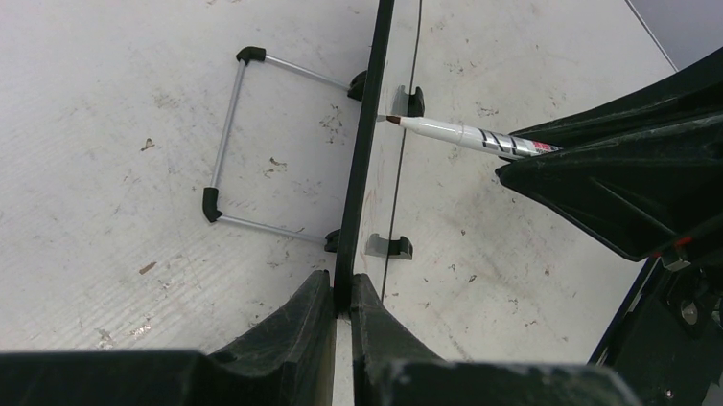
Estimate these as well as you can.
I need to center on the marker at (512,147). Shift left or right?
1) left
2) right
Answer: 2) right
